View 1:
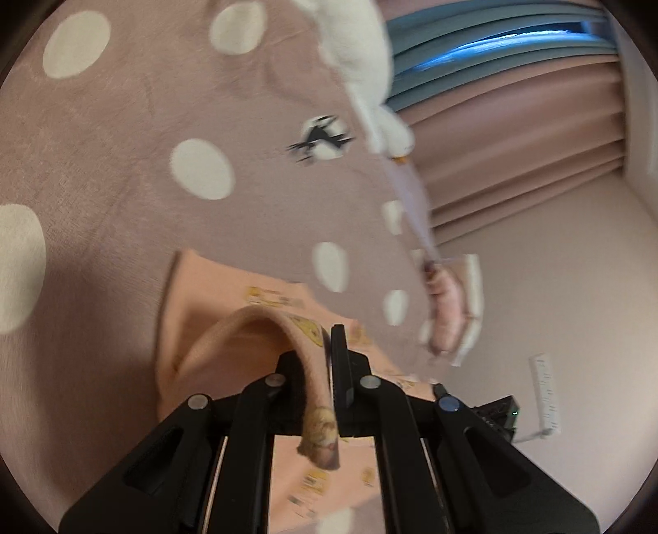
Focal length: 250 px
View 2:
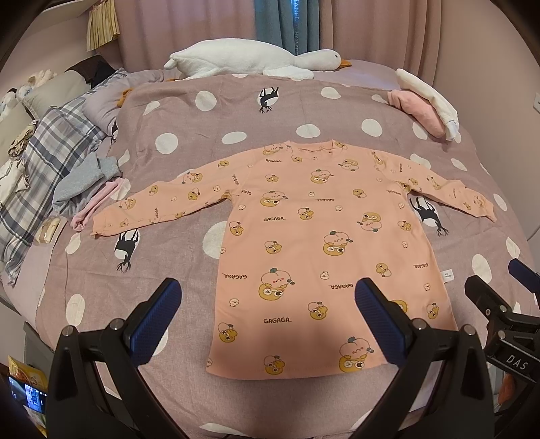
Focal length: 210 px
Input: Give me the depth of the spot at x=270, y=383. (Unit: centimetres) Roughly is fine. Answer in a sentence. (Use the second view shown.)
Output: Seen from the camera, the spot at x=270, y=383 lies at a depth of 19 cm.
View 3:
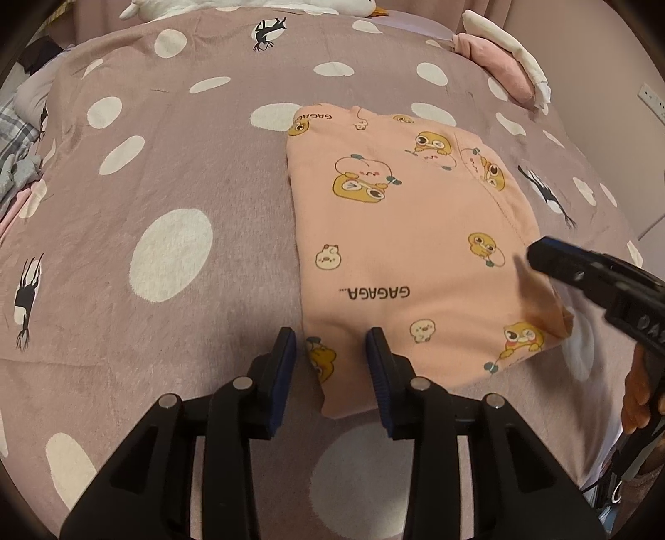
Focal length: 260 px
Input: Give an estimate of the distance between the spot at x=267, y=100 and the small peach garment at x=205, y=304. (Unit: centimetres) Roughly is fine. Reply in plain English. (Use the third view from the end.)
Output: Straight-line distance, the spot at x=267, y=100 to the small peach garment at x=205, y=304: 24 cm.
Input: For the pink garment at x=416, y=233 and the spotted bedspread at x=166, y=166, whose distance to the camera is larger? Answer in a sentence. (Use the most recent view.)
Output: Comparing the spotted bedspread at x=166, y=166 and the pink garment at x=416, y=233, the more distant object is the spotted bedspread.
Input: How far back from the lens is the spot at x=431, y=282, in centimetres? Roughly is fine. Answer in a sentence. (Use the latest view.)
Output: Looking through the camera, the spot at x=431, y=282 is about 12 cm away.
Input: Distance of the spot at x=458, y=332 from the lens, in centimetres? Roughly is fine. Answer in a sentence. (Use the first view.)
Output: The distance between the lens and the spot at x=458, y=332 is 56 cm.
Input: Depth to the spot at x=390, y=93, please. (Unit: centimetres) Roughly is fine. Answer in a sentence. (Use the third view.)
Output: The spot at x=390, y=93 is at a depth of 29 cm.
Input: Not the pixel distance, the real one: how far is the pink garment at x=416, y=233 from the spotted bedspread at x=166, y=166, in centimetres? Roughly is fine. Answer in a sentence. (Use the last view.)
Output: Measured in 3D, the distance from the pink garment at x=416, y=233 to the spotted bedspread at x=166, y=166 is 22 cm.
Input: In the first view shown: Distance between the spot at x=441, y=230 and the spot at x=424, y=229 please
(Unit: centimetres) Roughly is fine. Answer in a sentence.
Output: In the real scene, the spot at x=441, y=230 and the spot at x=424, y=229 are separated by 67 cm, point to point.
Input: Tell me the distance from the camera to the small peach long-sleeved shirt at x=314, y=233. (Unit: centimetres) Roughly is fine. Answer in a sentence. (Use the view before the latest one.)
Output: Seen from the camera, the small peach long-sleeved shirt at x=314, y=233 lies at a depth of 32 cm.
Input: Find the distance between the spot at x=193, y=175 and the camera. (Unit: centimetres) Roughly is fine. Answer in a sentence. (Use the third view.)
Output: The distance from the camera to the spot at x=193, y=175 comes out to 18 cm.
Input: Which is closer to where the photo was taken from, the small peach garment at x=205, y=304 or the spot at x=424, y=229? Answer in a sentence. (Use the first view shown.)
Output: Depth-wise, of the small peach garment at x=205, y=304 and the spot at x=424, y=229, the nearer is the small peach garment at x=205, y=304.
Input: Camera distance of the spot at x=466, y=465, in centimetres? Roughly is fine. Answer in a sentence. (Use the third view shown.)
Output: The camera is separated from the spot at x=466, y=465 by 9 cm.
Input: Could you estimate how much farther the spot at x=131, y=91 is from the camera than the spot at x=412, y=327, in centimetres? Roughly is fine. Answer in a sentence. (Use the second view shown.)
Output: The distance from the camera to the spot at x=131, y=91 exceeds that to the spot at x=412, y=327 by 42 cm.
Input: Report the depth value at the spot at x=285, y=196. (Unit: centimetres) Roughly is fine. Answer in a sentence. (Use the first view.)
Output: The depth of the spot at x=285, y=196 is 28 cm.
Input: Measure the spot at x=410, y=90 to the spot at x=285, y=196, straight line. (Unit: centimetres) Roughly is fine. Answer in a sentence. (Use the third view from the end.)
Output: As the crow flies, the spot at x=410, y=90 to the spot at x=285, y=196 is 94 cm.
